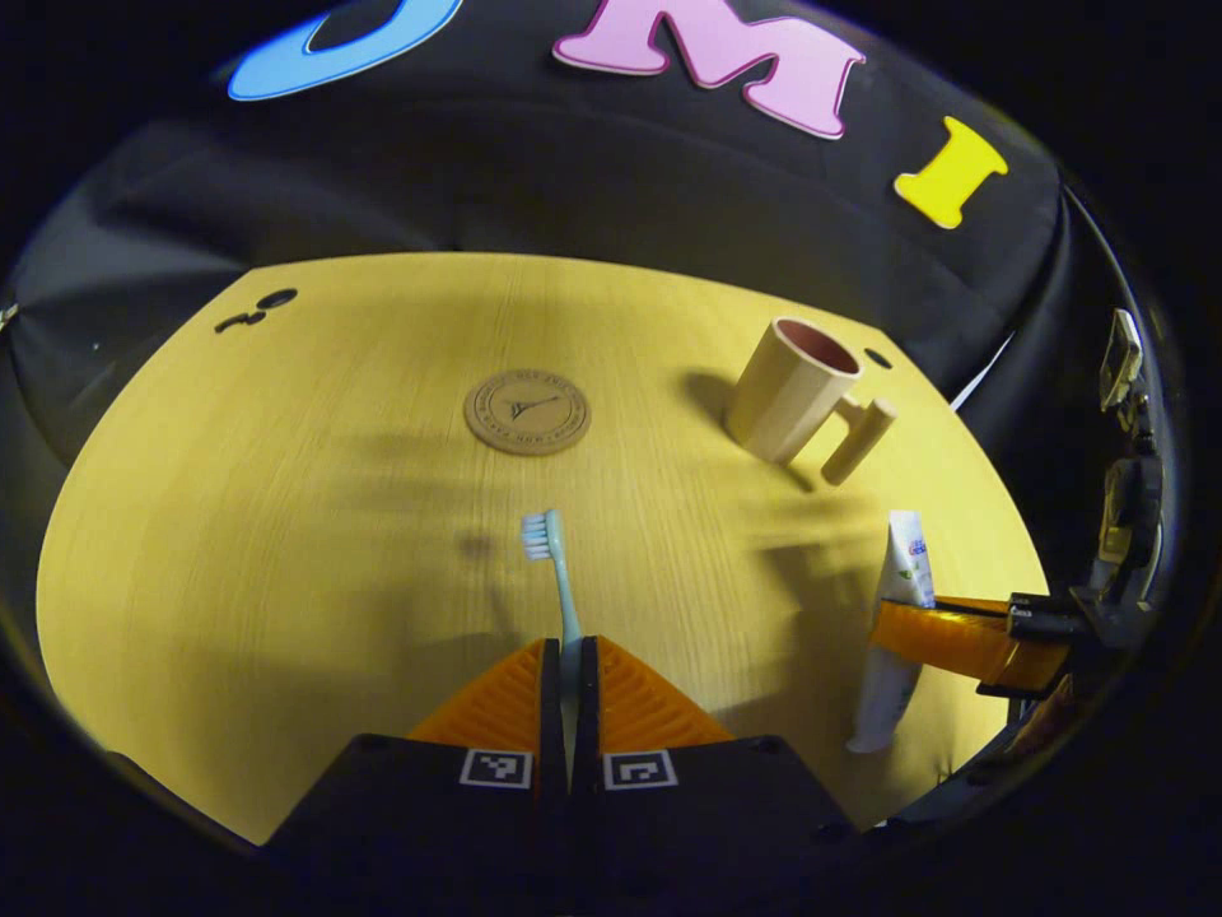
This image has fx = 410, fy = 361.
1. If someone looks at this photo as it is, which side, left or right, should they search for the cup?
right
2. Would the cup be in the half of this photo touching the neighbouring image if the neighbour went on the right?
yes
